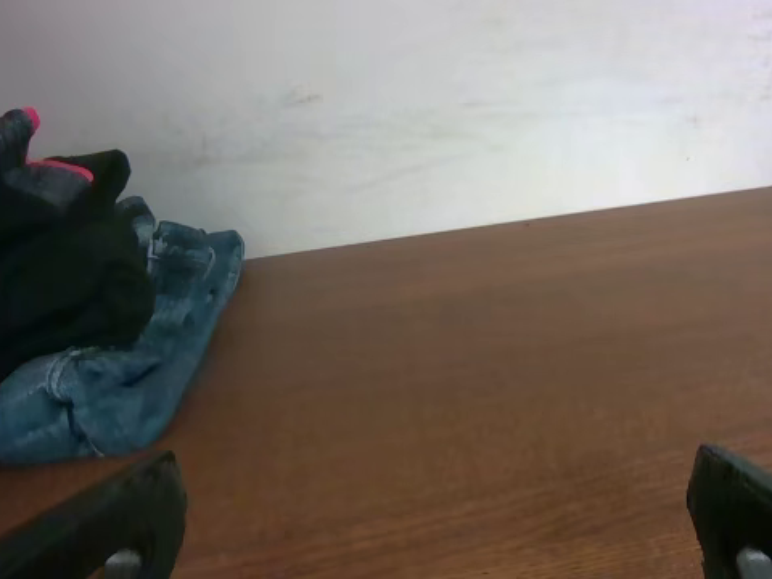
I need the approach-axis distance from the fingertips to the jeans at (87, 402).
19.6 centimetres
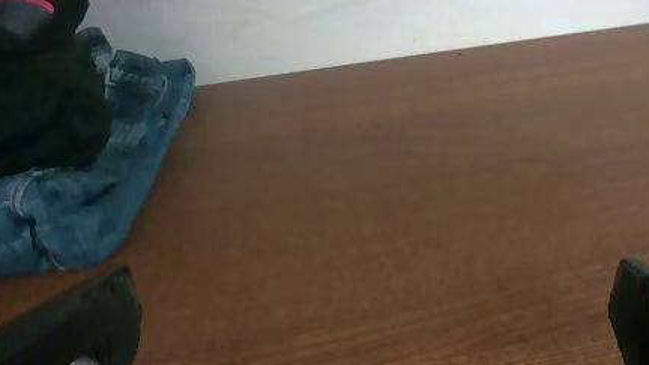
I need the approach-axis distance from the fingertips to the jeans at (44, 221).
19.4 centimetres
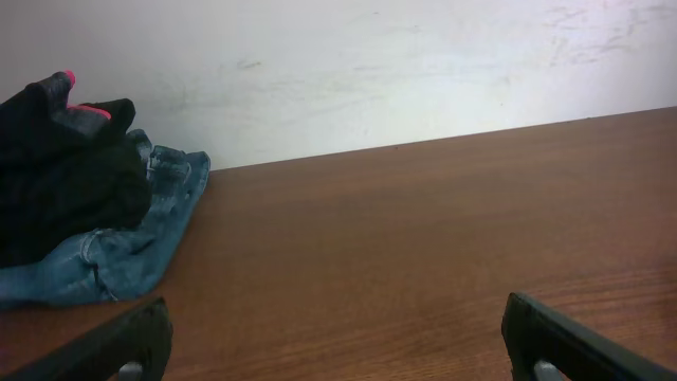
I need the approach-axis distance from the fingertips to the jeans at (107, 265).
19.6 centimetres
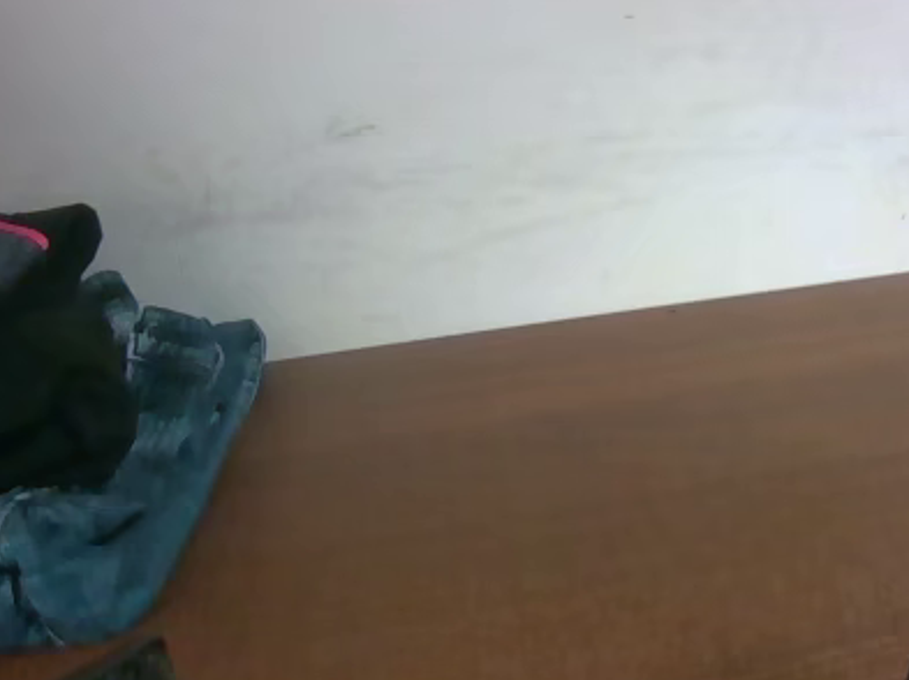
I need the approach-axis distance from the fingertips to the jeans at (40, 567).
19.6 centimetres
